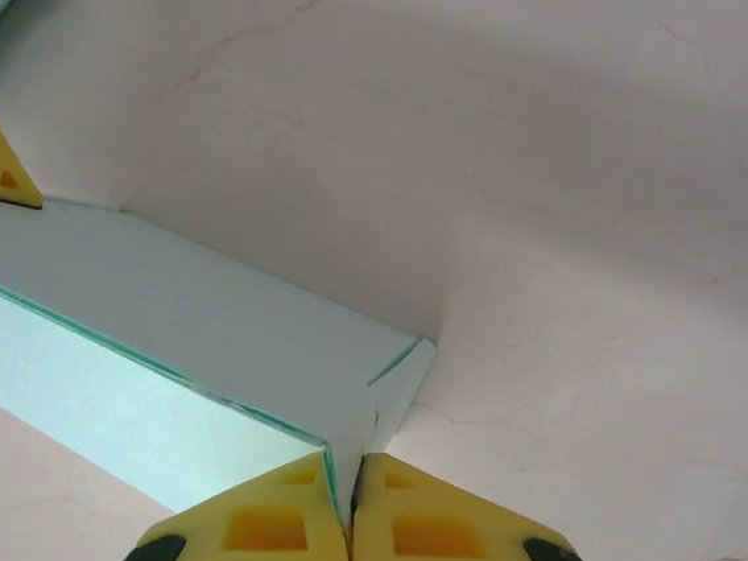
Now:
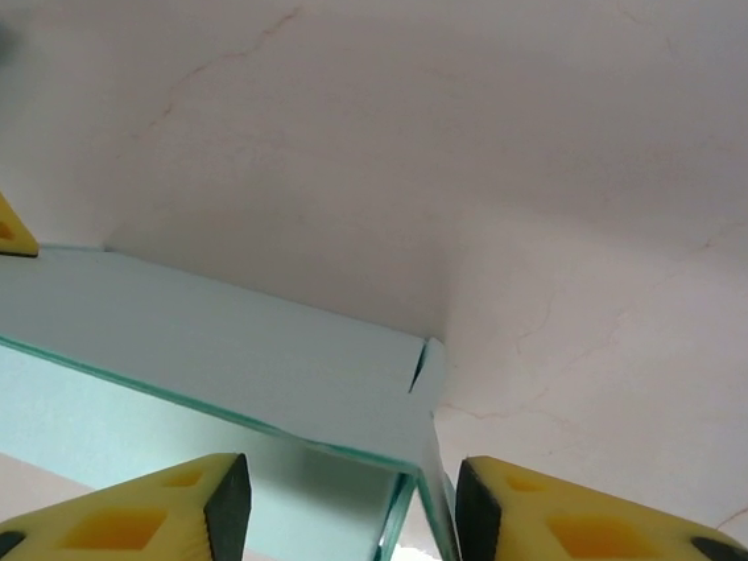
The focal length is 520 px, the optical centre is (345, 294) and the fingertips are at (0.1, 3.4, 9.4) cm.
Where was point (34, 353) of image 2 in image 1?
[9, 297]
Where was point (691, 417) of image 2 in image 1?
[676, 457]
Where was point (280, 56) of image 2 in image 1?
[309, 34]
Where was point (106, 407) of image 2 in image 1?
[70, 359]
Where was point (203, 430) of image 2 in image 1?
[153, 391]
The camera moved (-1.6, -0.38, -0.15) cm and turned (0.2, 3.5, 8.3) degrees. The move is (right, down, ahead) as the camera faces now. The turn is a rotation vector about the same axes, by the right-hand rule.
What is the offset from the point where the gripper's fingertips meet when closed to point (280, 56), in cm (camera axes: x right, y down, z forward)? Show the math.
Match in image 1: (309, 34)
Lens distortion: small
Corrected for the turn = (309, 34) rotated by (-0.2, -3.5, -8.3) degrees = (240, 44)
Disparity in x = 240 − 280 = -40 px
Pixels from centre = 240 − 345 = -105 px
Depth = (focal length × move right − pixels from centre × move ahead) ÷ disparity = (520 × (-1.6) − (-105) × (-0.15)) ÷ (-40) = (-832 − 15.75) ÷ (-40) = -847.75 ÷ (-40) = 21.2 cm
Right of the camera = (x − centre x) × depth ÷ focal length = (280 − 345) × 21.2 ÷ 520 = -2.6 cm
Down from the camera = (y − centre y) × depth ÷ focal length = (56 − 294) × 21.2 ÷ 520 = -9.7 cm
Offset = (right, down, depth) − fingertips = (-2.6, -9.7, 21.2) − (0.1, 3.4, 9.4) = (-2.7, -13.1, 11.8) cm
Between the fingers? no
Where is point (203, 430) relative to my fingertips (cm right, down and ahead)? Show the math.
Match in image 1: (153, 391)
Lens distortion: small
Corrected for the turn = (153, 391) rotated by (-0.2, -3.5, -8.3) degrees = (133, 425)
Disparity in x = 133 − 203 = -70 px
Pixels from centre = 133 − 345 = -212 px
Depth = (focal length × move right − pixels from centre × move ahead) ÷ disparity = (520 × (-1.6) − (-212) × (-0.15)) ÷ (-70) = (-832 − 31.8) ÷ (-70) = -863.8 ÷ (-70) = 12.3 cm
Right of the camera = (x − centre x) × depth ÷ focal length = (203 − 345) × 12.3 ÷ 520 = -3.4 cm
Down from the camera = (y − centre y) × depth ÷ focal length = (430 − 294) × 12.3 ÷ 520 = 3.2 cm
Offset = (right, down, depth) − fingertips = (-3.4, 3.2, 12.3) − (0.1, 3.4, 9.4) = (-3.5, -0.2, 2.9) cm
Between the fingers? no
